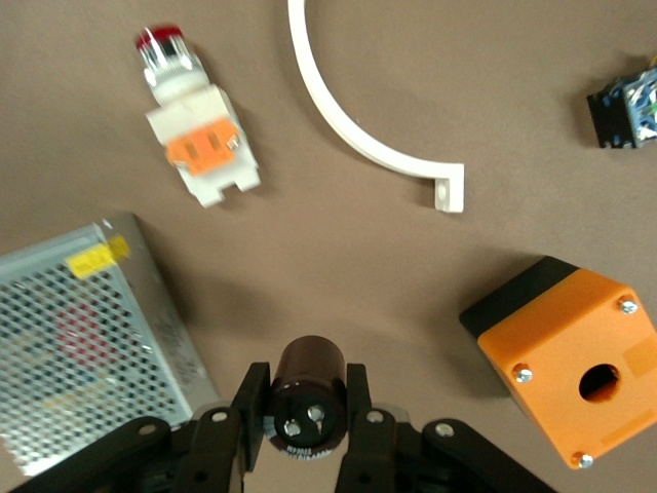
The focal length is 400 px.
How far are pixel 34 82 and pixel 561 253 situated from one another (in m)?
0.313

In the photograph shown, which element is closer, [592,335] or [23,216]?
[592,335]

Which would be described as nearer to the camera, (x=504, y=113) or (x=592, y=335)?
(x=592, y=335)

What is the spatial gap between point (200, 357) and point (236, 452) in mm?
159

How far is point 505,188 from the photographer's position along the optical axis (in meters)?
0.234

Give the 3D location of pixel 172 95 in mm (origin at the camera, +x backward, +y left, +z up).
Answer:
(-186, 75, 73)

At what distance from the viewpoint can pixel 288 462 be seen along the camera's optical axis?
267mm

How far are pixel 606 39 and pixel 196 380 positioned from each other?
0.983 ft

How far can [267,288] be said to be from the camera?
238 mm

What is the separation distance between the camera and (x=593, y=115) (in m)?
0.225

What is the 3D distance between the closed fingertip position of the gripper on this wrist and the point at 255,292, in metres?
0.090

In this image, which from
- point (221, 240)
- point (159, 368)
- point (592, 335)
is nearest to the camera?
point (592, 335)

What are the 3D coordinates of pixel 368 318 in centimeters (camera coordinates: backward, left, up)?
(-24.7, -2.2, -4.2)

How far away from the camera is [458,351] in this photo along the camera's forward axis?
0.256 metres

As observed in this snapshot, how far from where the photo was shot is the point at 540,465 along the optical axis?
0.921 ft

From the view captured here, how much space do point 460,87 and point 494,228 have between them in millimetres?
84

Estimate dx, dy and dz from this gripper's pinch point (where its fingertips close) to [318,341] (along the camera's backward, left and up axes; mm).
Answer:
(-9, -5, 23)

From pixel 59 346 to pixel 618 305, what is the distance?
0.270 metres

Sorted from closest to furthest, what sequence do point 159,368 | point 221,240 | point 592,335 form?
point 592,335, point 159,368, point 221,240

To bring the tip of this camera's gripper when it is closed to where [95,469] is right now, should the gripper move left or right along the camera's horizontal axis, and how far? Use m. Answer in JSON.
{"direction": "left", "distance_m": 0.045}

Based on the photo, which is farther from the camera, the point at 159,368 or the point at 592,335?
the point at 159,368

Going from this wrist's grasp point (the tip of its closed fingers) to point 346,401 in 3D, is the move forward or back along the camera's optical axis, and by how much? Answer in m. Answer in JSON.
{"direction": "back", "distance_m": 0.022}

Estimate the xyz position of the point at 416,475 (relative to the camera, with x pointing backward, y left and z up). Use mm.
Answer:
(-106, -23, -60)

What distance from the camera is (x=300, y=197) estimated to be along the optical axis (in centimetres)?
22.7

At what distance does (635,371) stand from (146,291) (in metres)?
0.246

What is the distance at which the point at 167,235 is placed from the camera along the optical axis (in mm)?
227

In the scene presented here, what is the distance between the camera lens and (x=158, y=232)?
0.227 meters
